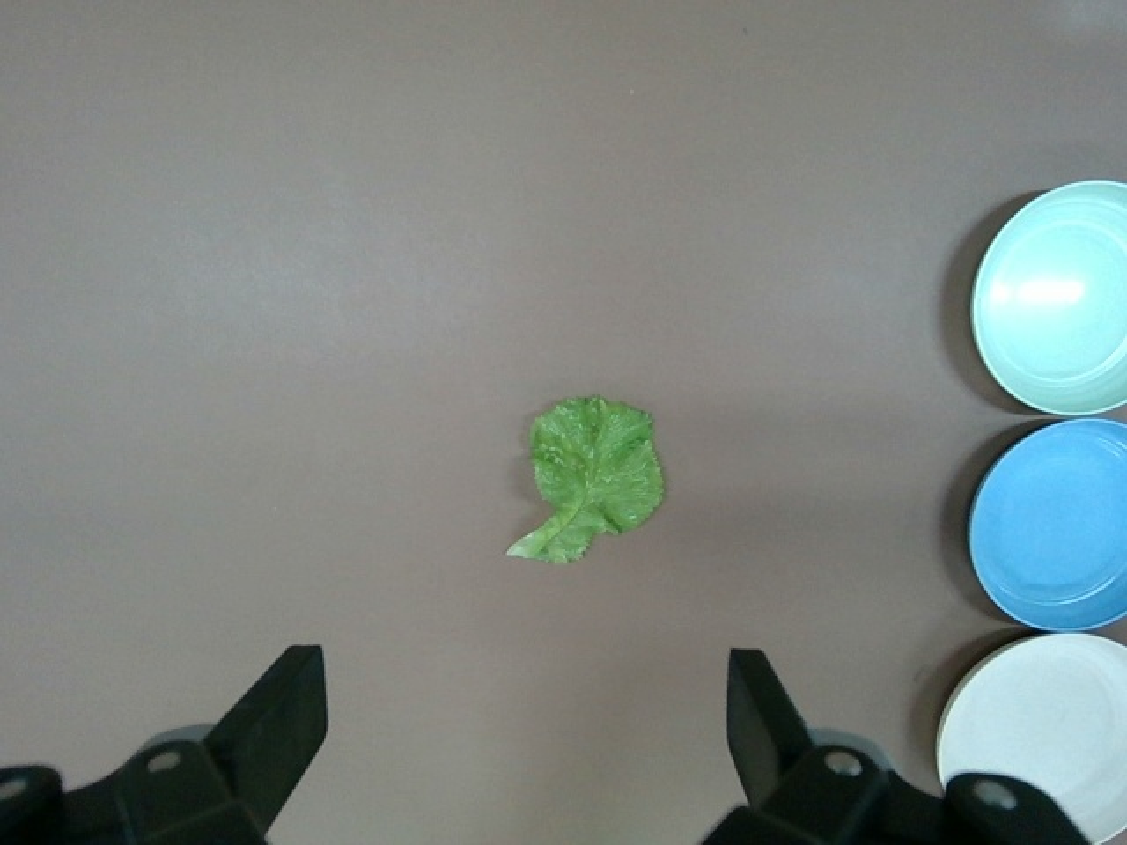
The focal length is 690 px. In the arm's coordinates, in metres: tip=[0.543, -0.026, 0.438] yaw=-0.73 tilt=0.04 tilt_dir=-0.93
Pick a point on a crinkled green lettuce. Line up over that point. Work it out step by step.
Crinkled green lettuce: at (596, 467)
Where the gripper would land: (540, 454)
Offset right in the picture: about 0.049 m
Offset up in the picture: about -0.013 m
Picture right, in the arm's axes = (cos(yaw), sin(yaw)) = (cos(-0.73), sin(-0.73)) = (0.745, -0.667)
Picture up, in the arm's axes = (-sin(yaw), cos(yaw)) = (0.667, 0.745)
Move = offset right * picture right + offset up * picture up = 0.049 * (0.745, -0.667) + (-0.013) * (0.667, 0.745) = (0.028, -0.042) m
New position = tip + move = (0.543, -0.026) + (0.028, -0.042) = (0.571, -0.068) m
Length of the move = sqrt(0.028^2 + (-0.042)^2) = 0.050 m
Already lined up (within 0.02 m)? 0.050 >= 0.02, so no
